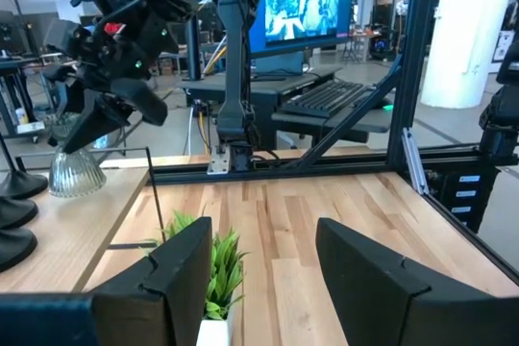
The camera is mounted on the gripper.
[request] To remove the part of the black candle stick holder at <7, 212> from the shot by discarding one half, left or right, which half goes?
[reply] Left
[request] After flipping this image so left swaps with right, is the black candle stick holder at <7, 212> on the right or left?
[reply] Right
